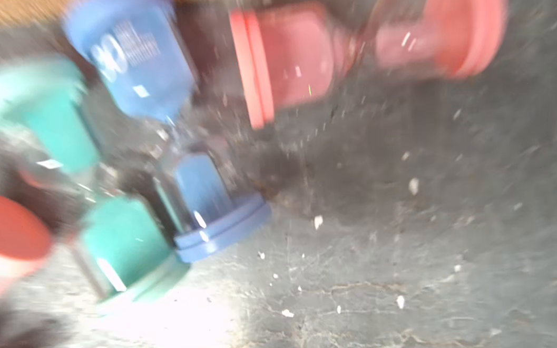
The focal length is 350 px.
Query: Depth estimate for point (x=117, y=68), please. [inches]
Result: approximately 5 inches
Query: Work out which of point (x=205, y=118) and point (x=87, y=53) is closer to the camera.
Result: point (x=87, y=53)
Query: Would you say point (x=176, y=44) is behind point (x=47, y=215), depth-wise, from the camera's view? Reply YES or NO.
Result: NO
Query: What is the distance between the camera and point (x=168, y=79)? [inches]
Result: approximately 6 inches
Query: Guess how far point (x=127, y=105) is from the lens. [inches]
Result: approximately 6 inches
